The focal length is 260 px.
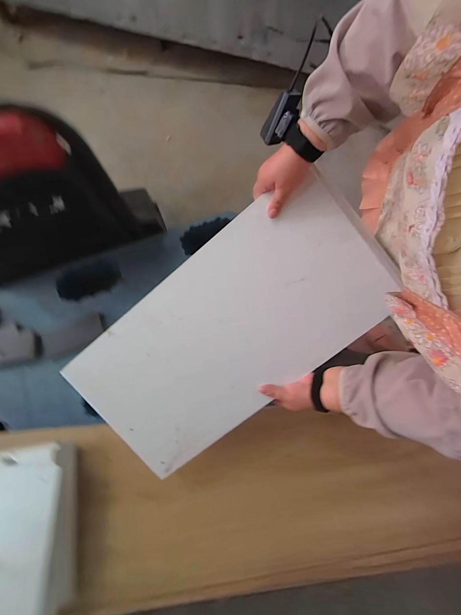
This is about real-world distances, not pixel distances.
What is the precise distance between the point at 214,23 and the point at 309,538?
1.871 meters

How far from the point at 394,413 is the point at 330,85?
0.422 meters

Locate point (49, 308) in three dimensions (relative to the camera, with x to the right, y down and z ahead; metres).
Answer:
(-0.623, 0.003, 0.881)

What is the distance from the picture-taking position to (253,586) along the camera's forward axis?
578 mm

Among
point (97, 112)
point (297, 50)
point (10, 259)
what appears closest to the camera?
point (10, 259)

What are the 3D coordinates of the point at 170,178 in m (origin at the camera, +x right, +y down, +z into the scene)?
(-0.283, -0.605, 1.203)

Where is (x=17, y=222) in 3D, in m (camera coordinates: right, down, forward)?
(-0.568, -0.227, 0.681)

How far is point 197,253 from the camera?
0.454m

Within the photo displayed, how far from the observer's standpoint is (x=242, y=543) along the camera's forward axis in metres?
0.568

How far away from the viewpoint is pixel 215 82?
130.8 cm

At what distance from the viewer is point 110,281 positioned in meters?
0.906

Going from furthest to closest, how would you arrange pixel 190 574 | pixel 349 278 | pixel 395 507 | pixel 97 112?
1. pixel 97 112
2. pixel 395 507
3. pixel 190 574
4. pixel 349 278

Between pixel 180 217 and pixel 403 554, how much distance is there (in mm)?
1272

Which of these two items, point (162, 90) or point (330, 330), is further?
point (162, 90)

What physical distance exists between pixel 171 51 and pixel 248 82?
16.63 inches

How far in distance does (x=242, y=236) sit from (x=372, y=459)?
2.101 ft

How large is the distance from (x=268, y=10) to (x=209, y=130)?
1.553 ft

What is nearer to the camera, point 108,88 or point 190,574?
point 190,574

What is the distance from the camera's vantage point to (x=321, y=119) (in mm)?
330

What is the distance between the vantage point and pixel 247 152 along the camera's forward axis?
1238mm

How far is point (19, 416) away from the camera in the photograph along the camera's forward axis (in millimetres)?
780

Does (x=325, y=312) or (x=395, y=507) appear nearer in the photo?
(x=325, y=312)

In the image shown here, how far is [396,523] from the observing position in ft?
2.034
